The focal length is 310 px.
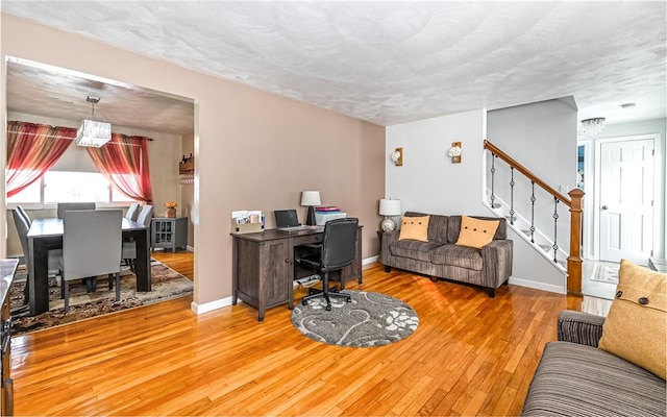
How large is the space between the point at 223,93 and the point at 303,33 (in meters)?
1.38

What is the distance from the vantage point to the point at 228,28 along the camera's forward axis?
2.31 m

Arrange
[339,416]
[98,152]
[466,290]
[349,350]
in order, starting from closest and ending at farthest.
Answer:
[339,416] → [349,350] → [466,290] → [98,152]

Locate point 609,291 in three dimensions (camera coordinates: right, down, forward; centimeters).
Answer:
(343, 103, 380)

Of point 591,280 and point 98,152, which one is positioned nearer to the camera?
point 591,280

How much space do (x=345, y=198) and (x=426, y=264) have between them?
1560 mm

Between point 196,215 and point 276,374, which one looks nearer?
point 276,374

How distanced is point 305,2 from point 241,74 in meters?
1.43

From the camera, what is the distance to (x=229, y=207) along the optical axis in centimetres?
341

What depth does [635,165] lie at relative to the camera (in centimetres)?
527

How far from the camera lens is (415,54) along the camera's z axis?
270 centimetres

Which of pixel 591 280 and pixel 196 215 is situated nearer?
pixel 196 215

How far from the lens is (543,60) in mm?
2816

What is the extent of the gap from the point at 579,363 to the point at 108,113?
6.21 metres

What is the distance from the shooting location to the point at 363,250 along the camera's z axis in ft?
16.9

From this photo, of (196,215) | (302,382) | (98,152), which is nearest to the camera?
(302,382)

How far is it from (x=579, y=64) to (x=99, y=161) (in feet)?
23.9

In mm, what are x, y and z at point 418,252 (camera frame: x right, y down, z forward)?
(1194, 623, 4293)

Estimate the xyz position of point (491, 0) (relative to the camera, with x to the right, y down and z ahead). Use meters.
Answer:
(1.01, -1.33, 1.96)

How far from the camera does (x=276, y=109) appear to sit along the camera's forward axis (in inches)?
151

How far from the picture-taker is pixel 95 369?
2.13 metres

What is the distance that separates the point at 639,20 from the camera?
218cm

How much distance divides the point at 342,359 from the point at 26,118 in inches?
248
